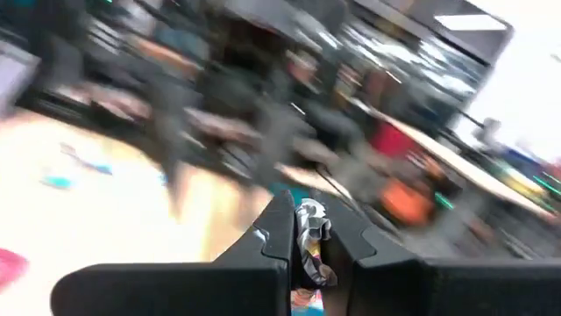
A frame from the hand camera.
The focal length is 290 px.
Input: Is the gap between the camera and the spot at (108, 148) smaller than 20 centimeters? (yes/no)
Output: No.
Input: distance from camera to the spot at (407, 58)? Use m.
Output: 3.822 meters.
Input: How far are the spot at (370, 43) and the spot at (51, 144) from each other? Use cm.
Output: 410.8 centimeters.
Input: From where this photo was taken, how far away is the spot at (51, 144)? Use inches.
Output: 18.5 inches.
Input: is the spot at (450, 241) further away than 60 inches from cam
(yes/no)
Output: Yes.
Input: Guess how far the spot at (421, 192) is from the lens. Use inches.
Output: 110.8 inches.
